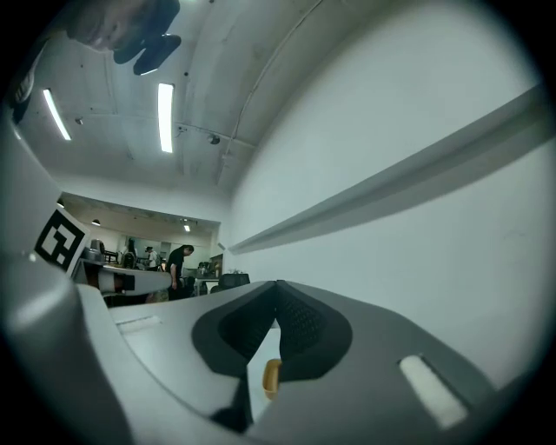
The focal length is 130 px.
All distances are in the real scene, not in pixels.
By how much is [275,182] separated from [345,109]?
0.85m

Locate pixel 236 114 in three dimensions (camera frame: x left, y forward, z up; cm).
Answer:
(64.5, 164.1, 162.2)

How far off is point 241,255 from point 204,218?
4.463ft

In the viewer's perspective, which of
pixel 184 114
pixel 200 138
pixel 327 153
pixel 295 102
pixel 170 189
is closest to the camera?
pixel 327 153

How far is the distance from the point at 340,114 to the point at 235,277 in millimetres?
1707

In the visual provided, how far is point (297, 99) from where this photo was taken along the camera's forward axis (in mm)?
1168

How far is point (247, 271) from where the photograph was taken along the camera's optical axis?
78.46 inches

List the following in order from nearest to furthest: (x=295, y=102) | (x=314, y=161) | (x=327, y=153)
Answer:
(x=327, y=153) < (x=314, y=161) < (x=295, y=102)

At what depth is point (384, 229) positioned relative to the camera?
56.4 cm

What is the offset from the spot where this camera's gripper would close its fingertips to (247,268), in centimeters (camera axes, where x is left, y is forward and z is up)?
(50.5, 191.0, -72.2)

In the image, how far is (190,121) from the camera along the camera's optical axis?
161.0 cm

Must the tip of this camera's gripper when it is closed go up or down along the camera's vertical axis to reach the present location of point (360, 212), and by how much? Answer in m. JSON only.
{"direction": "up", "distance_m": 0.097}

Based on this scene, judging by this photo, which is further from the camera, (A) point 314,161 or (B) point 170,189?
(B) point 170,189

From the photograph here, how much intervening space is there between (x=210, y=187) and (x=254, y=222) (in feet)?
7.41

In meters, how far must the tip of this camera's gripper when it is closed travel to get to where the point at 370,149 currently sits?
0.73

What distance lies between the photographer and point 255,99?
4.428 feet

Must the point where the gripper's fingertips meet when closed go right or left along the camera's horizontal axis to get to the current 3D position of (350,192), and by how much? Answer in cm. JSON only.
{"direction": "right", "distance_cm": 39.4}

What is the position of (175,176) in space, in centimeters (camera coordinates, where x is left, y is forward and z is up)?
(255.9, 265.9, 106.7)

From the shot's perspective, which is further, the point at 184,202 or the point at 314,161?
the point at 184,202

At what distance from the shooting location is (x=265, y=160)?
162.8 cm

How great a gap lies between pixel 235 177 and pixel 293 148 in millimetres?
2143

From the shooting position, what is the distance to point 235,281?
1.30 m

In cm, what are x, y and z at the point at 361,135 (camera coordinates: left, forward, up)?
(-44.0, 55.7, 45.1)

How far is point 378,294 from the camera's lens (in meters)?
0.52

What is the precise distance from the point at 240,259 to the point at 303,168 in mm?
2047

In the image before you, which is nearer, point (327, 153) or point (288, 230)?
point (327, 153)

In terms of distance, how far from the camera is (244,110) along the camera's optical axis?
4.640ft
